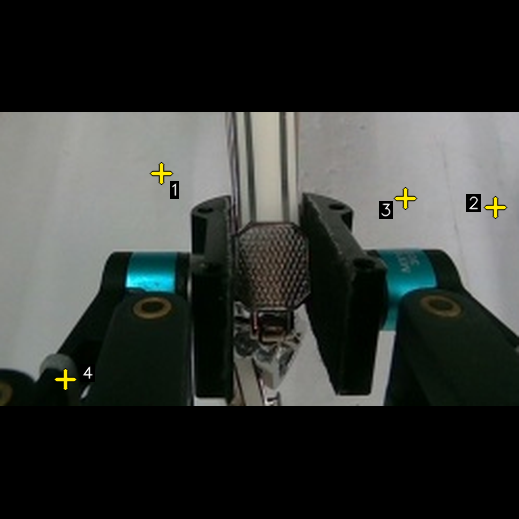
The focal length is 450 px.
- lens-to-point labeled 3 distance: 258 millimeters.
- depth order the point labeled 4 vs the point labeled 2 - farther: The point labeled 2.
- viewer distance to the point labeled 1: 247 millimeters.
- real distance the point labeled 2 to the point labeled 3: 50 millimeters.
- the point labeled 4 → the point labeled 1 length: 197 millimeters.
